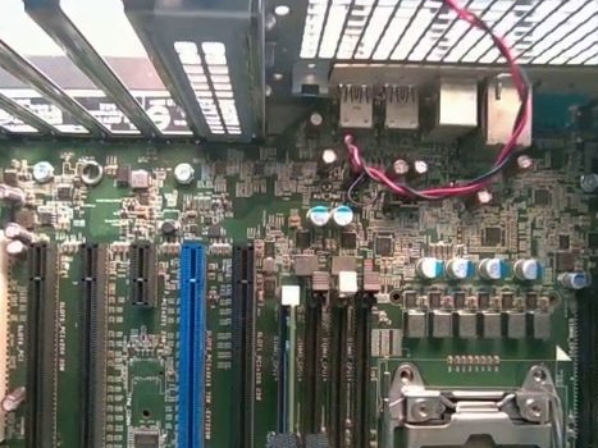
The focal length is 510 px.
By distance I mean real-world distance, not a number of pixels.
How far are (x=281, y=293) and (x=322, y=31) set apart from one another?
0.335 ft

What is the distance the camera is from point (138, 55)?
12.9 cm

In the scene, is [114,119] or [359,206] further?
[359,206]

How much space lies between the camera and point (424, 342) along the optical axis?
0.210 meters

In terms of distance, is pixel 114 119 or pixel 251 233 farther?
pixel 251 233

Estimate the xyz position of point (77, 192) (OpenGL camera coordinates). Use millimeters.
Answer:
(-92, 13, -206)

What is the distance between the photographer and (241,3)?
0.343 ft

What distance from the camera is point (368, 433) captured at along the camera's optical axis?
202 millimetres

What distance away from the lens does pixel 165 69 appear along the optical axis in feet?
0.433

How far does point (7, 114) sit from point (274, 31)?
0.101m

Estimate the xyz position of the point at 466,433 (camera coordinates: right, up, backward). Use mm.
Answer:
(67, -84, -200)

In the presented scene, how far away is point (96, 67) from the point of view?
134 mm

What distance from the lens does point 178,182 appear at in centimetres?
20.9

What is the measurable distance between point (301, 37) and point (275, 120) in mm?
55

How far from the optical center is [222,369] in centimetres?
20.3

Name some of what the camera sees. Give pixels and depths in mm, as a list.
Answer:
- silver CPU socket [475,434]: 204 mm
- motherboard [251,324]: 200 mm

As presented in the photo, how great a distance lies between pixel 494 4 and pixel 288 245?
0.112 metres
